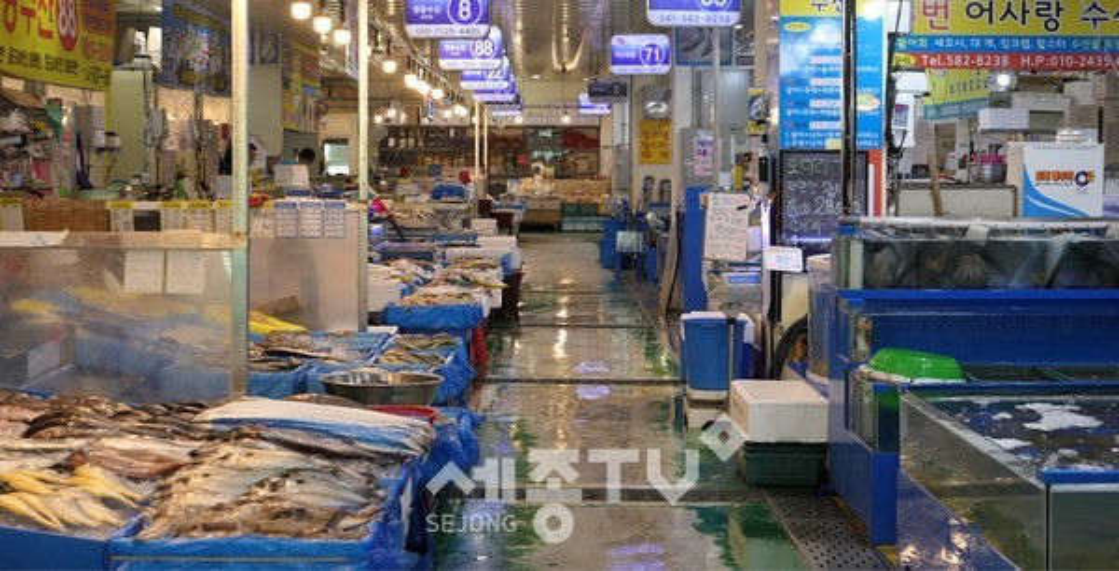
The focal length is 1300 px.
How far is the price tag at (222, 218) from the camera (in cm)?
785.2
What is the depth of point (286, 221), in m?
8.938
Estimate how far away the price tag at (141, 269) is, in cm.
544.5
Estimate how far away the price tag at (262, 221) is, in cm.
896.9
